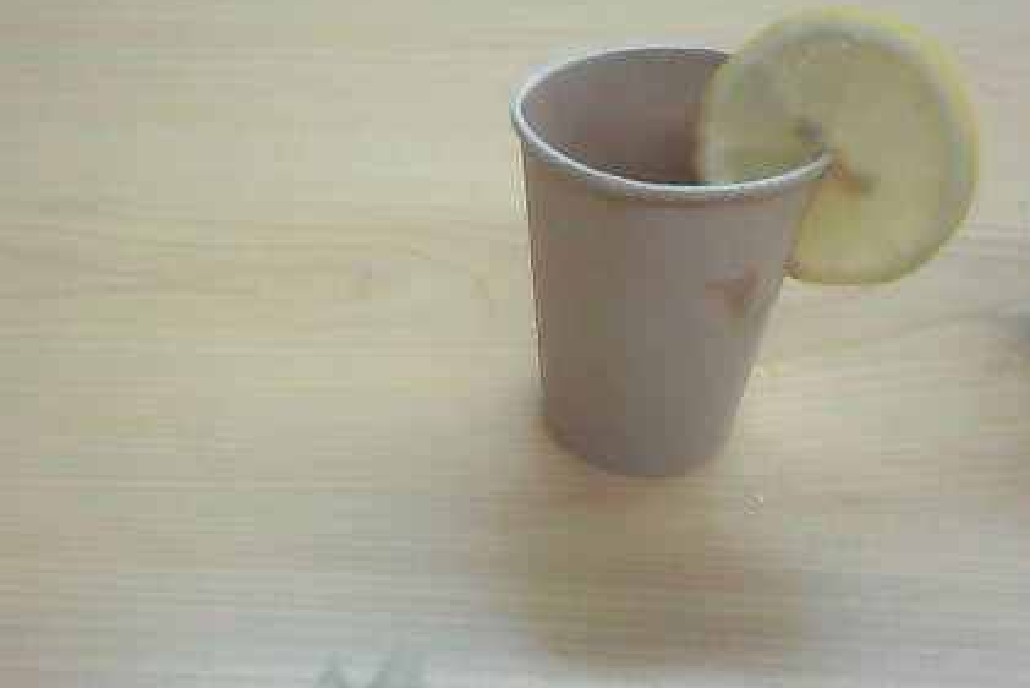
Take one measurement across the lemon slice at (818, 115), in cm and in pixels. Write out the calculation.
Real size ≈ 6.0 cm
Endpoints: (748, 43), (944, 244)
Size in the image = √((944 − 748)² + (244 − 43)²) = 281 px
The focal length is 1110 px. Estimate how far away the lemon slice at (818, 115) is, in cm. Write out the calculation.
Depth = focal length × real size / size in the image = 1110 × 6.0 / 281 = 23.7 cm
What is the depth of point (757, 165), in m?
0.248
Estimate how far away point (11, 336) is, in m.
0.340
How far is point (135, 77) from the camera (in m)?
0.490
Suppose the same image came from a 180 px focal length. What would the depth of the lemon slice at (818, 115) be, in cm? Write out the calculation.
Depth = focal length × real size / size in the image = 180 × 6.0 / 281 = 3.8 cm
